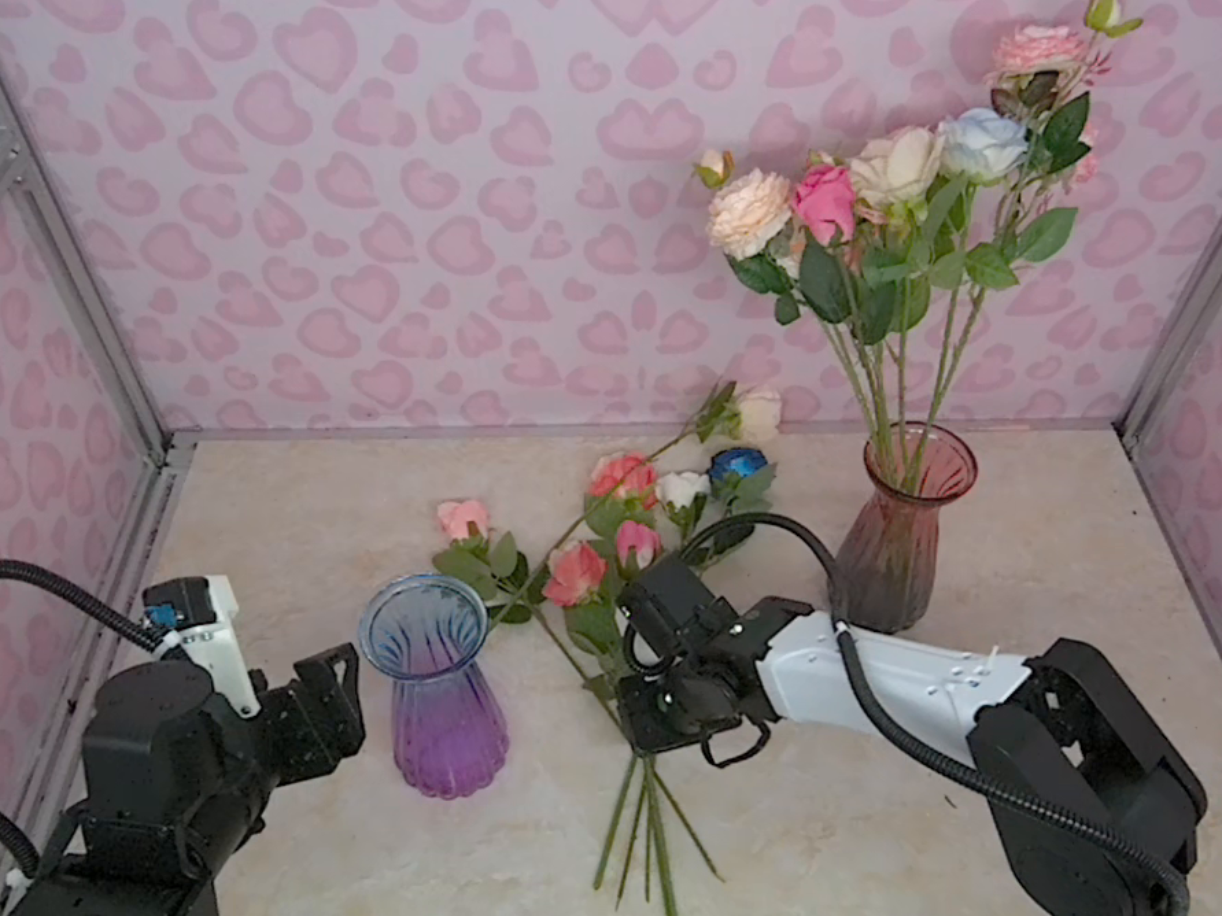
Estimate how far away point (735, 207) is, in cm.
79.2
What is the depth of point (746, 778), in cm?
95.1
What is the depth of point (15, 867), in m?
0.519
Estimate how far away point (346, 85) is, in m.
0.951
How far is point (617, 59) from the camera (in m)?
0.936
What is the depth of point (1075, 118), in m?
0.813
